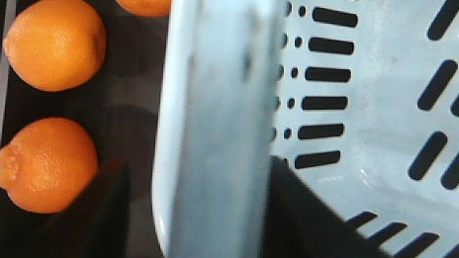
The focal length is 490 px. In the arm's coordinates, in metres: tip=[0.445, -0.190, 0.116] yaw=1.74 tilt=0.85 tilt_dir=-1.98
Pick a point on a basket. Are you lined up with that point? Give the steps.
Basket: at (398, 114)
Spot straight below the gripper: (194, 193)
Error right in the image: about -0.023 m, after correcting for the viewing angle (in raw pixels, the point is right of the landing spot)
Error up in the image: about 0.013 m
Image right, in the arm's axes = (cos(yaw), sin(yaw)) = (cos(1.74), sin(1.74)) = (-0.168, 0.986)
Image up, in the arm's axes = (-sin(yaw), cos(yaw)) = (-0.986, -0.168)
Move = error right * image right + error up * image up = -0.023 * (-0.168, 0.986) + 0.013 * (-0.986, -0.168) = (-0.009, -0.025) m
Target = tip + move = (0.445, -0.190) + (-0.009, -0.025) = (0.436, -0.215) m
Distance to move = sqrt((-0.009)^2 + (-0.025)^2) = 0.027 m
Lined up (within 0.02 m)? 0.027 >= 0.02, so no
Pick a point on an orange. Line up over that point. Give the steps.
Orange: at (48, 163)
Spot straight below the gripper: (194, 193)
Error right in the image: about -0.324 m
Error up in the image: about -0.043 m, after correcting for the viewing angle (in raw pixels, the point is above the landing spot)
Image right, in the arm's axes = (cos(yaw), sin(yaw)) = (cos(1.74), sin(1.74)) = (-0.168, 0.986)
Image up, in the arm's axes = (-sin(yaw), cos(yaw)) = (-0.986, -0.168)
Move = error right * image right + error up * image up = -0.324 * (-0.168, 0.986) + (-0.043) * (-0.986, -0.168) = (0.097, -0.312) m
Target = tip + move = (0.445, -0.190) + (0.097, -0.312) = (0.542, -0.502) m
Distance to move = sqrt(0.097^2 + (-0.312)^2) = 0.327 m
Already lined up (within 0.02 m)? 0.327 >= 0.02, so no
